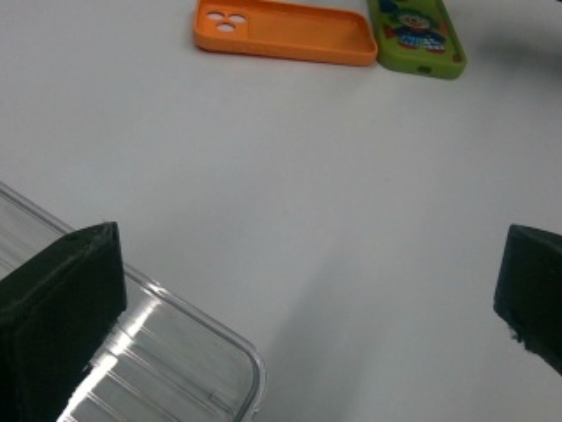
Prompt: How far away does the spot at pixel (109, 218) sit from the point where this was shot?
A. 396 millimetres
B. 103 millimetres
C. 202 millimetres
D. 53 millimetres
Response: C

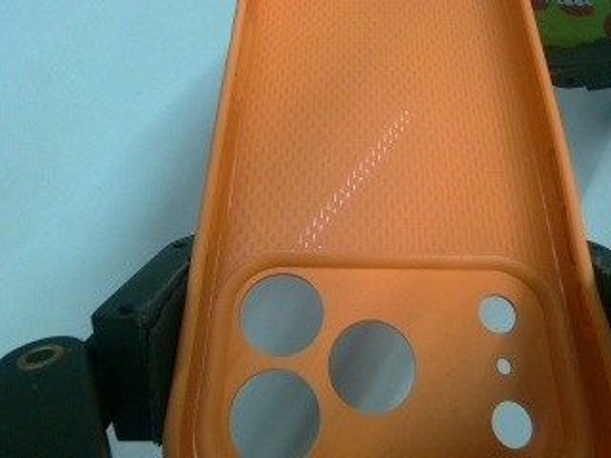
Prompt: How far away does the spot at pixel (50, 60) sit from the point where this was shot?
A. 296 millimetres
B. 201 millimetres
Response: B

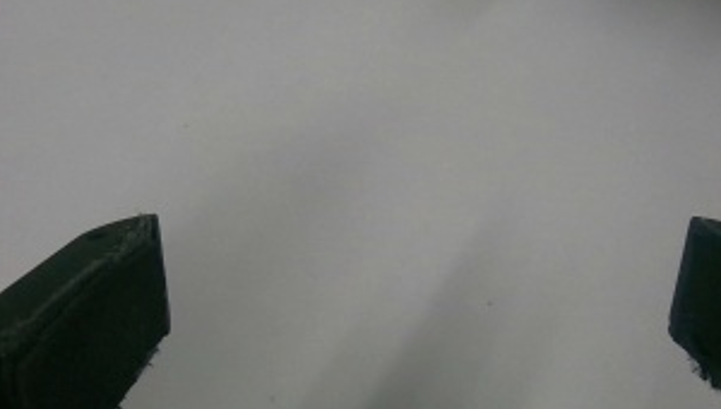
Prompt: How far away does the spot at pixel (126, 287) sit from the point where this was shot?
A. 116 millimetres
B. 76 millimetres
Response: B

